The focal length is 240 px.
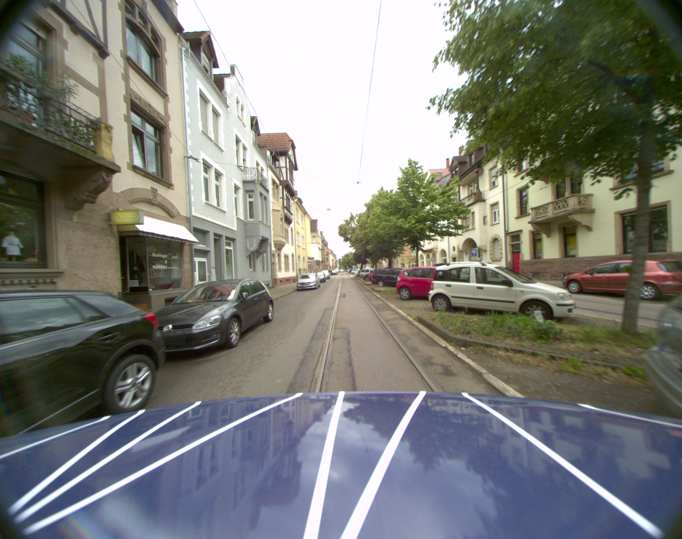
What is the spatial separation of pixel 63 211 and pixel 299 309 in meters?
7.71

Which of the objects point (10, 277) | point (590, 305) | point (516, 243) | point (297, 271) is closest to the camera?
point (10, 277)

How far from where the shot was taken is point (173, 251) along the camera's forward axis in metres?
10.0

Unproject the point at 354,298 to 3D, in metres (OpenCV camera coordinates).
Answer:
(0.68, 1.49, 13.87)

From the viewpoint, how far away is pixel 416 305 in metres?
10.0

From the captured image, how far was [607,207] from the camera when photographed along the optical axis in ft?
44.9

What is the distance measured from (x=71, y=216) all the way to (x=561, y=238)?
2443cm

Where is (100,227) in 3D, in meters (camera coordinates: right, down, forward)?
(-6.55, -1.21, 6.48)

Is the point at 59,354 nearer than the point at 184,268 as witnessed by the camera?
Yes

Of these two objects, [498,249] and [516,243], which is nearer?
[516,243]

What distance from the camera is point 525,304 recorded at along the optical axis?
5.91 metres

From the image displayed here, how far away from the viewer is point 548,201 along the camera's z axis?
57.9 ft

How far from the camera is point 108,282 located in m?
6.65

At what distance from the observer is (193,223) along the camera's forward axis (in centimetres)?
1097

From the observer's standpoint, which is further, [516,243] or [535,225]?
[516,243]

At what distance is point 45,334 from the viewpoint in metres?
2.38

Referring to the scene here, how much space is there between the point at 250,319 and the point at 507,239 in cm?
2406

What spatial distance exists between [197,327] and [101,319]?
73.0 inches

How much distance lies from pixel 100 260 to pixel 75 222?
3.56 feet

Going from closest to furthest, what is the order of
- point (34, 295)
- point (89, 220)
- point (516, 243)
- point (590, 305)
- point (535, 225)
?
1. point (34, 295)
2. point (89, 220)
3. point (590, 305)
4. point (535, 225)
5. point (516, 243)

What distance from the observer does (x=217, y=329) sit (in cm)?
467

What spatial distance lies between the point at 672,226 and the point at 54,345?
20.2 m

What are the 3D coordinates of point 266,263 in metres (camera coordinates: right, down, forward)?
(-6.80, -0.75, 21.62)
